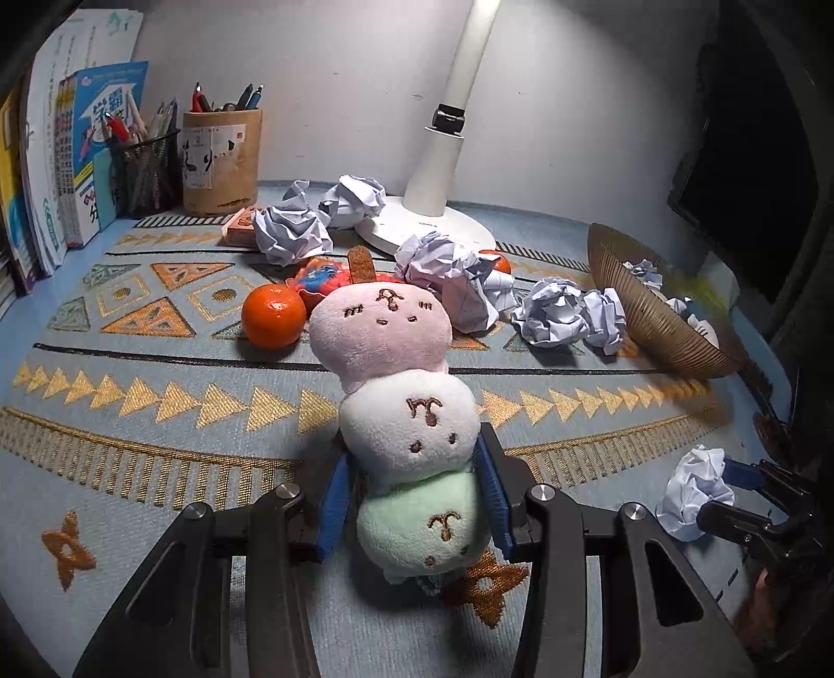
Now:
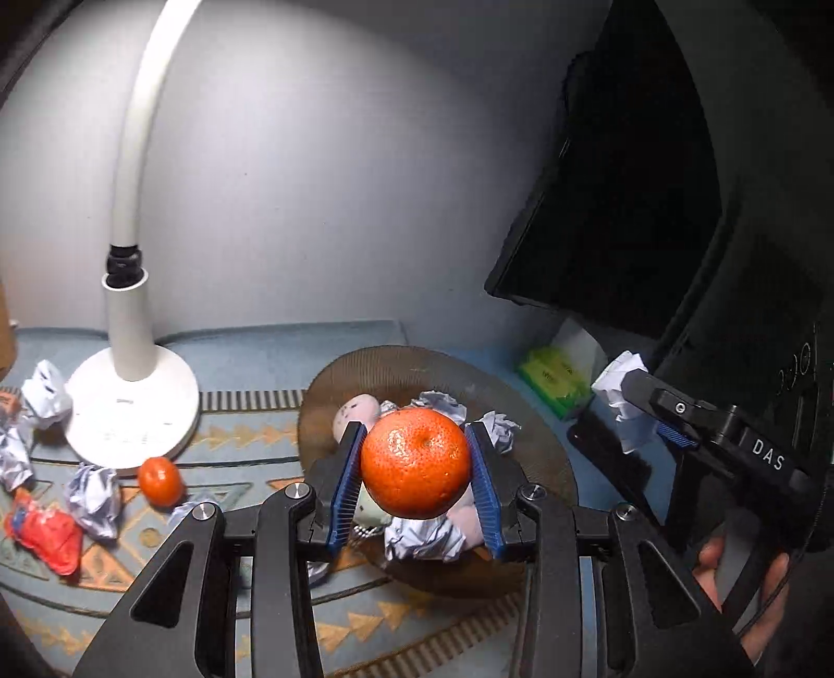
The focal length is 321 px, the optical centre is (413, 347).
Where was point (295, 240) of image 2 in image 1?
[548, 147]
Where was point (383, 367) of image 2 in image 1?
[614, 241]
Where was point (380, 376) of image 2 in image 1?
[613, 247]
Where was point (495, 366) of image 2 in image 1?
hidden
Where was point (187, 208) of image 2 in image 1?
[477, 106]
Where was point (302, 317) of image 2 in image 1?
[542, 208]
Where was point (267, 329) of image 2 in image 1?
[517, 212]
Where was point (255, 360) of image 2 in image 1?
[511, 230]
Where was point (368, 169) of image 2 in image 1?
[593, 110]
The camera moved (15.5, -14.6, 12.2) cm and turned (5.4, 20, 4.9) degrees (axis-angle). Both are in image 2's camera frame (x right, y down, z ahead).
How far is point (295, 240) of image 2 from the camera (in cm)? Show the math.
Same point in image 1: (548, 147)
Lens distortion: too large to triangulate
Estimated depth: about 31.1 cm
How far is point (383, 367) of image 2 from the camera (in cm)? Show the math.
Same point in image 1: (614, 241)
Lens distortion: too large to triangulate
Estimated depth: about 32.7 cm
